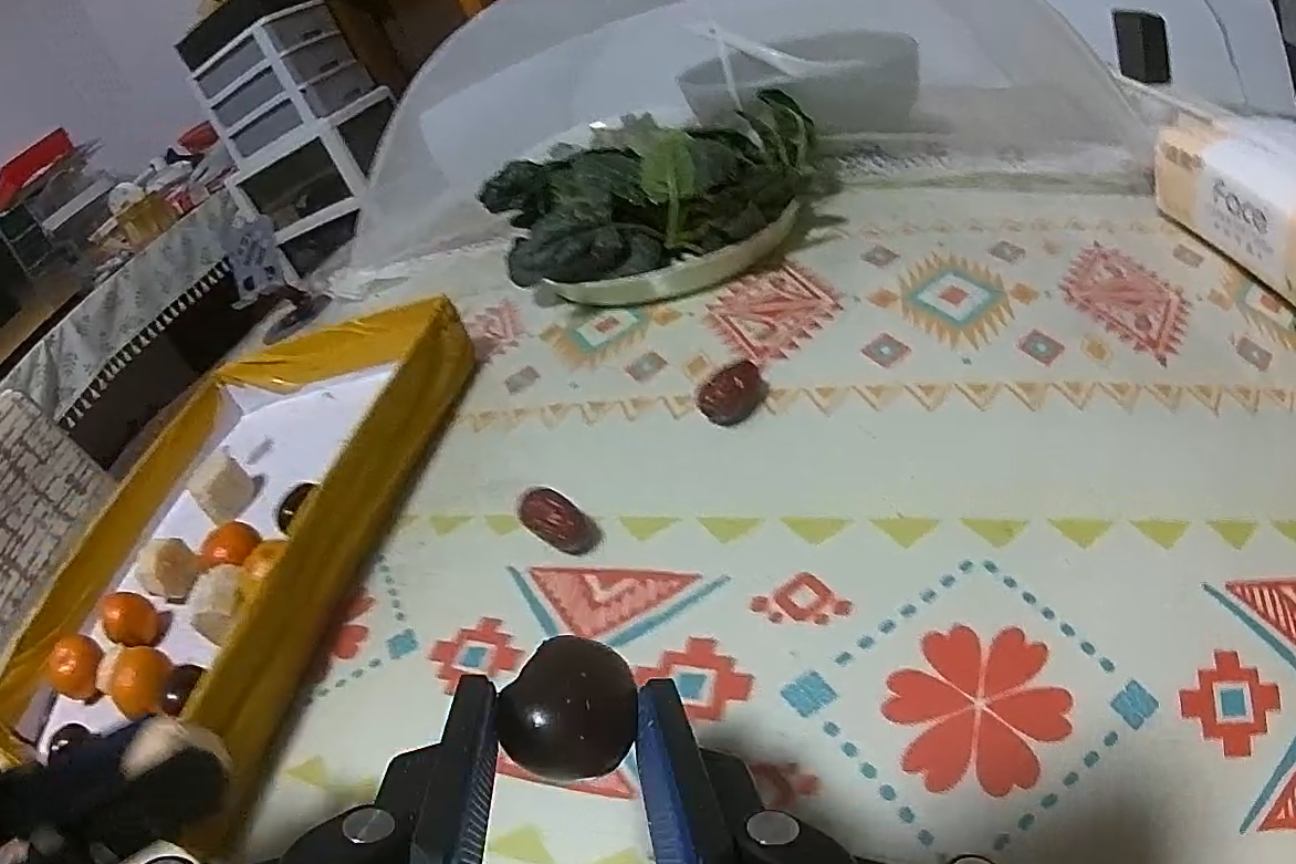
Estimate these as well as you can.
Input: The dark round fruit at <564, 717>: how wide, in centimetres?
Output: I'd put it at 2.5 centimetres.
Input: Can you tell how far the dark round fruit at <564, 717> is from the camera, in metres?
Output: The dark round fruit at <564, 717> sits about 0.115 metres away.
